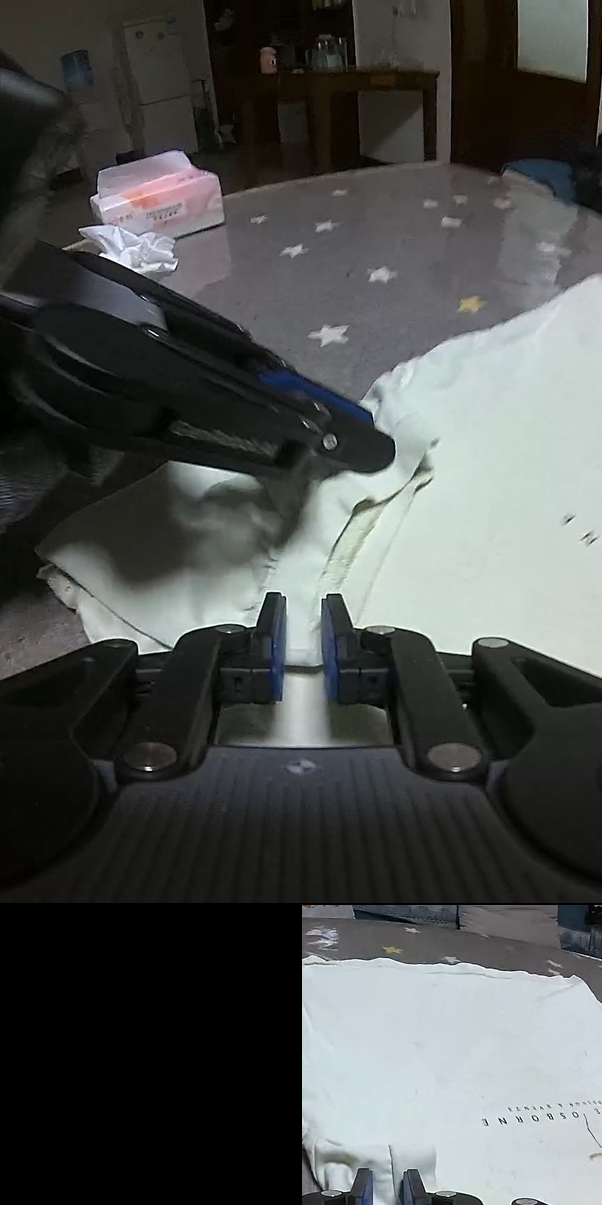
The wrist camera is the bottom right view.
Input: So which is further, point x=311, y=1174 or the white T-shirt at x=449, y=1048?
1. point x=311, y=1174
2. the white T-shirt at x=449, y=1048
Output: 2
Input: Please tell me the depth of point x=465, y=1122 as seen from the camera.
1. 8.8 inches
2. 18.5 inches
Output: 1
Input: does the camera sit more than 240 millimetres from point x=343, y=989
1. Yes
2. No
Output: 1
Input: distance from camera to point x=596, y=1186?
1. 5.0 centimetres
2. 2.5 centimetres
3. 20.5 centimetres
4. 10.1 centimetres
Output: 3
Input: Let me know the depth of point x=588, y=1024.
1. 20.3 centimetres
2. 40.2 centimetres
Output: 2
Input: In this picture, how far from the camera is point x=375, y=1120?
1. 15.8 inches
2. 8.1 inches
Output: 2
